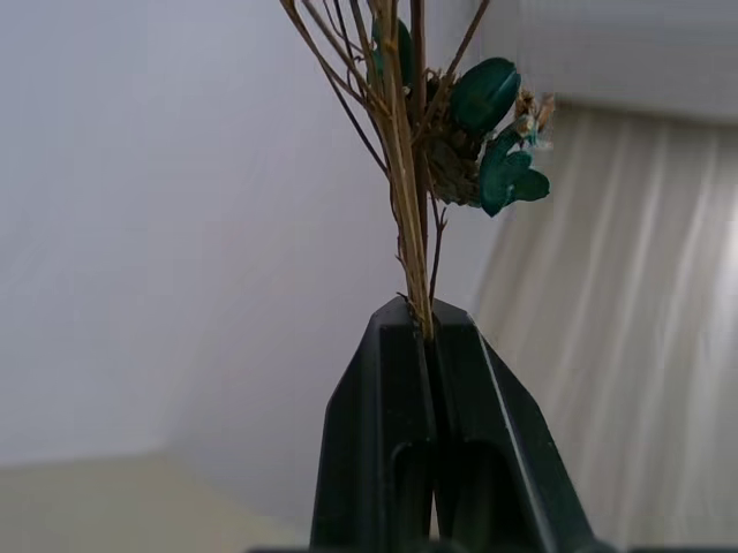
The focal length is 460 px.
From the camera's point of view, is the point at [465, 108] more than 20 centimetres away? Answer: No.
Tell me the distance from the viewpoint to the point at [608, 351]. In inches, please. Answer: 44.6 inches.
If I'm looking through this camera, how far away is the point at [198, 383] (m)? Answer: 0.876 metres.
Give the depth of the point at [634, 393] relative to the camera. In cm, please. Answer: 109.6 centimetres.
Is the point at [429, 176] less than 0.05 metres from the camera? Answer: No.
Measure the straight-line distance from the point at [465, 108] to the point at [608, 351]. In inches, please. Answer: 47.4 inches.
